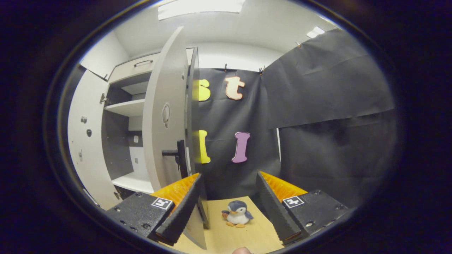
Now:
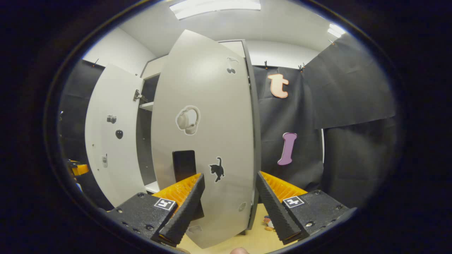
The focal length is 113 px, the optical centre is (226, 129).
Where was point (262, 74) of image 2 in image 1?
[220, 76]
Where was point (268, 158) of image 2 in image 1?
[221, 156]
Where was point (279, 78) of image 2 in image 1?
[236, 80]
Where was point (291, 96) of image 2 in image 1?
[246, 98]
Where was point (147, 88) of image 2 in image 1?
[111, 91]
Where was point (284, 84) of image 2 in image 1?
[239, 87]
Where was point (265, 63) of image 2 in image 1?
[225, 66]
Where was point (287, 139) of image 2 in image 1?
[240, 138]
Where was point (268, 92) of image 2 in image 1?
[223, 94]
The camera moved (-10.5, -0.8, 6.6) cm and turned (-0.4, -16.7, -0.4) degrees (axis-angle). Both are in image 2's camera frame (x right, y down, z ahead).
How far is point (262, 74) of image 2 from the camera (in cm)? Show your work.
Same point in image 1: (220, 76)
Lens distortion: too large to triangulate
Estimated depth ≈ 91.5 cm
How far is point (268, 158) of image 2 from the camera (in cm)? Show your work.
Same point in image 1: (221, 156)
Lens distortion: too large to triangulate
Estimated depth ≈ 80.4 cm
